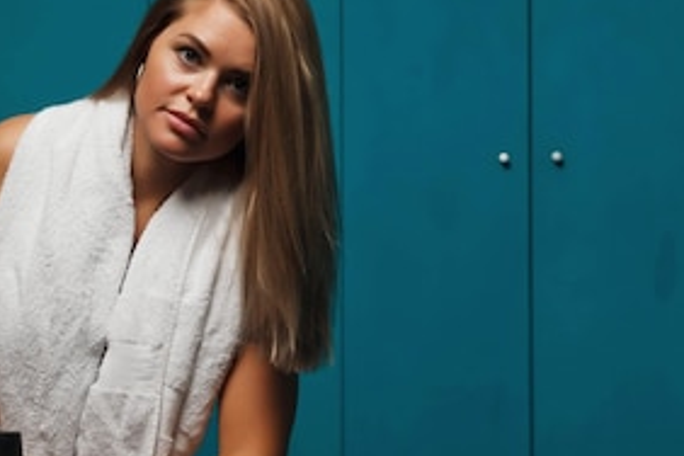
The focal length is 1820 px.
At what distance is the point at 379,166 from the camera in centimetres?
306

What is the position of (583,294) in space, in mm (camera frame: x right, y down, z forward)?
(406, 112, 3066)

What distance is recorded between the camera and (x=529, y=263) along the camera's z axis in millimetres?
3069

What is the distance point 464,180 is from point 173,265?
4.15 feet

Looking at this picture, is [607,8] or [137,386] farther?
[607,8]

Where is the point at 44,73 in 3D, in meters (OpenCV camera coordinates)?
(-0.50, -0.26, 3.06)

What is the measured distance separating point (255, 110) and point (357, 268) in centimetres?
125

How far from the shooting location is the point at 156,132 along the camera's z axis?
1.83 m

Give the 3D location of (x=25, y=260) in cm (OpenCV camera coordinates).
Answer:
(-32, 3, 185)

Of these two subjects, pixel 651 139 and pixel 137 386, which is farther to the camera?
pixel 651 139

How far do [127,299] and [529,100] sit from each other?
1366 mm

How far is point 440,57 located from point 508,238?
33 centimetres

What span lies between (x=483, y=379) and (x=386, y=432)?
0.61ft

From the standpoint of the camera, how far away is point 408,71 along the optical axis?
3074 mm

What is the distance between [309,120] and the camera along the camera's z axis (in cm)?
183

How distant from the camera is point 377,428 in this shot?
3.03 meters

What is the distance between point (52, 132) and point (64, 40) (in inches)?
45.2

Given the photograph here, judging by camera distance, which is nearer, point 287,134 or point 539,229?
point 287,134

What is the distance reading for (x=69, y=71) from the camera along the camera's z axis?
121 inches

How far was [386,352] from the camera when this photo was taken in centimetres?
304

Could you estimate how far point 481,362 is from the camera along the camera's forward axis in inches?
120
